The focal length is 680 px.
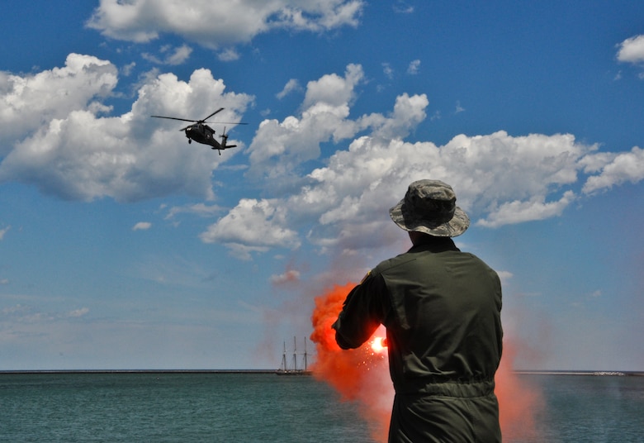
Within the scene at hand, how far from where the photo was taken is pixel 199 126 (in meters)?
59.2

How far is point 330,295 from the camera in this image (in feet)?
97.3

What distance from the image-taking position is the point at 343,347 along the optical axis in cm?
451

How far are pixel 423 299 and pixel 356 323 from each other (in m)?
0.47

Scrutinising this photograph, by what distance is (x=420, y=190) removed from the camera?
4.43m

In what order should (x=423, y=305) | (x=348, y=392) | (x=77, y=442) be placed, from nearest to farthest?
(x=423, y=305)
(x=348, y=392)
(x=77, y=442)

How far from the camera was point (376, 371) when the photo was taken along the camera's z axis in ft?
80.3

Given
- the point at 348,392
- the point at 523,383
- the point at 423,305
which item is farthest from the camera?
the point at 523,383

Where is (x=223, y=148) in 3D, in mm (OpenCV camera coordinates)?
(-9309, -6894, 64625)

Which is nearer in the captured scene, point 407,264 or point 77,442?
point 407,264

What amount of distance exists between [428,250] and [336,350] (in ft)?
78.4

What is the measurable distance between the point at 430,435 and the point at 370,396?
22885 mm

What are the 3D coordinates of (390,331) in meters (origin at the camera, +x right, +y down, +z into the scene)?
(0.43, 0.70, 4.33)

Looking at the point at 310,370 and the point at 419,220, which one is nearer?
the point at 419,220

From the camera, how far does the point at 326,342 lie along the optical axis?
29.1 m

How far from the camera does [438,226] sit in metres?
4.46

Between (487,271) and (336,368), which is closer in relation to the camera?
(487,271)

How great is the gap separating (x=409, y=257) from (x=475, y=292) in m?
0.47

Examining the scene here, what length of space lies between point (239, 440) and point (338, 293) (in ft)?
180

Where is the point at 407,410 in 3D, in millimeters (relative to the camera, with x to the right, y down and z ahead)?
(518, 1144, 4152)

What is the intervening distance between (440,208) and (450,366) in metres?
1.01

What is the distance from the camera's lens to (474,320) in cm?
426

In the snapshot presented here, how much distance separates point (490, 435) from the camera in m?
4.20
